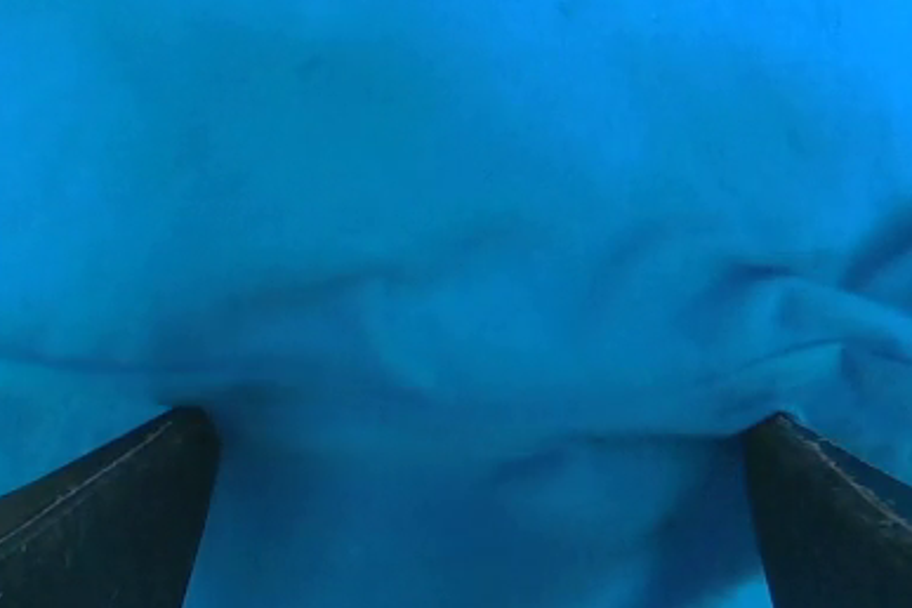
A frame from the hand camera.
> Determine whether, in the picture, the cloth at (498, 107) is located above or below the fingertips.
In the picture, the cloth at (498, 107) is above the fingertips.
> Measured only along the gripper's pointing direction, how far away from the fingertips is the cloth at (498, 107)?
Still 0.032 meters.
